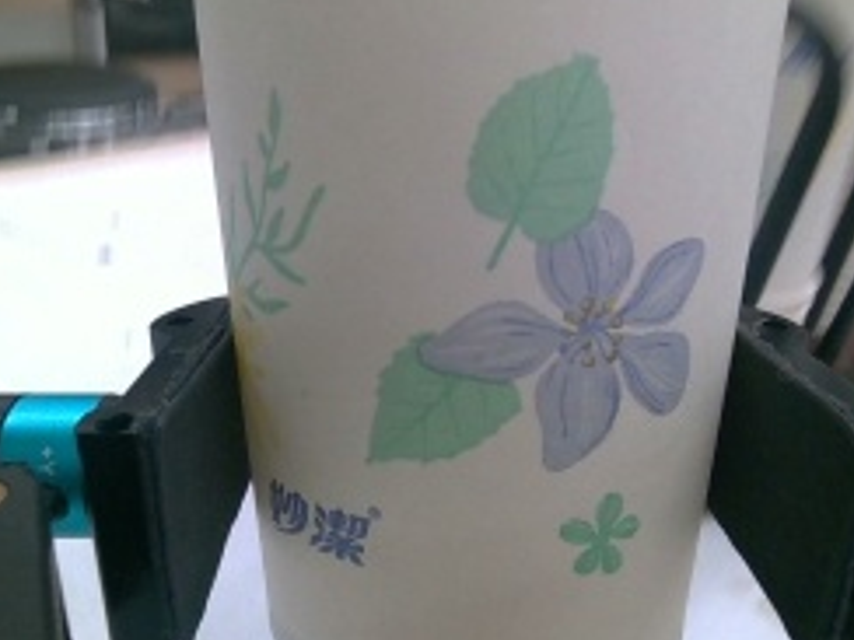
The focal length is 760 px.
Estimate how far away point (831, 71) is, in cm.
14.8
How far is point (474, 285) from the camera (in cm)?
7.3
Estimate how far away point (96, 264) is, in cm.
29.1
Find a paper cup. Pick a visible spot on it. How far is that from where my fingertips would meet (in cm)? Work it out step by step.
Where the fingertips would meet: at (464, 396), depth ≈ 11.4 cm
Paper cup: at (488, 85), depth ≈ 6.7 cm
Ahead = object depth - fingertip depth = 6.7 - 11.4 = -4.7 cm
Right of the fingertips ≈ -0.2 cm
Down from the fingertips ≈ -3.0 cm
Distance = √(ahead² + right² + down²) = √((-4.7)² + (-0.2)² + (-3.0)²) = 5.6 cm
